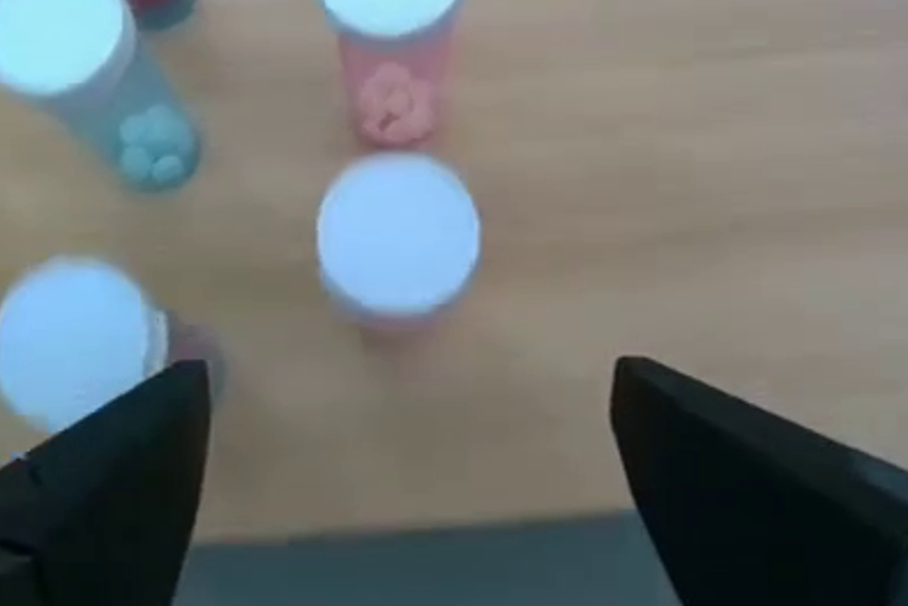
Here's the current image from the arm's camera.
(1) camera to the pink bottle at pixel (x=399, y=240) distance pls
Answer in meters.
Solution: roughly 0.134 meters
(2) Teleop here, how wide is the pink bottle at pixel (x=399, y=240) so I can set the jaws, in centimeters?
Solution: roughly 2.9 centimeters
